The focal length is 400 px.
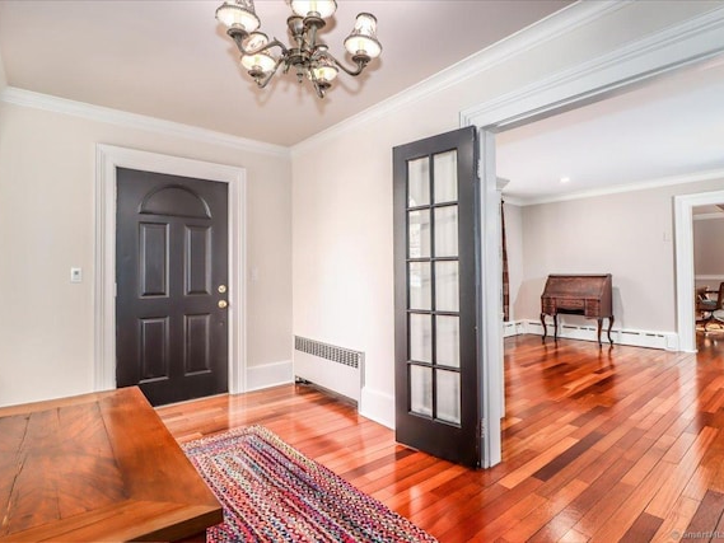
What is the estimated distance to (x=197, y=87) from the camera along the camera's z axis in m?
2.82

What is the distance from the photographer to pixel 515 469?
227 centimetres

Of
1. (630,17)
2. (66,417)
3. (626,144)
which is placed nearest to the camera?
(66,417)

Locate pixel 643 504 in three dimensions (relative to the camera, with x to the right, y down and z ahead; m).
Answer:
(1.37, 1.14, 1.90)

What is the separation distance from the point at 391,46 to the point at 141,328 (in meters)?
2.90

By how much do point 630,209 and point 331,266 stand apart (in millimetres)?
4870

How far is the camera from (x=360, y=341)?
10.9ft

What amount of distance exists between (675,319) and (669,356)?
69 cm

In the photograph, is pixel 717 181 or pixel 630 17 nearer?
pixel 630 17

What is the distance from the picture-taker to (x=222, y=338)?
150 inches

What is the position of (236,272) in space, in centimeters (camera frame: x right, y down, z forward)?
(-119, 1, 386)

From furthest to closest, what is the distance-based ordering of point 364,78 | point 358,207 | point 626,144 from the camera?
1. point 626,144
2. point 358,207
3. point 364,78

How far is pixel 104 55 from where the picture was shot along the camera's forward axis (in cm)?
243

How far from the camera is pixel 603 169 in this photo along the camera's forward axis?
4.99 meters

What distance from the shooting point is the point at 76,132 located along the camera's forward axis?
3.16 metres

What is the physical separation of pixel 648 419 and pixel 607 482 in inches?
47.9

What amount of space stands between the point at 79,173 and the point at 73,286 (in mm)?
870

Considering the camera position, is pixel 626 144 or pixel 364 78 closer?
pixel 364 78

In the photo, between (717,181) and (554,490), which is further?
(717,181)

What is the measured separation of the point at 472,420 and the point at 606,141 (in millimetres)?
3268

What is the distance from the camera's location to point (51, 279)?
3.04m

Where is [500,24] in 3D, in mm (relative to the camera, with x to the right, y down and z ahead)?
(725, -1286, 2058)

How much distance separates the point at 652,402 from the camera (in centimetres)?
332
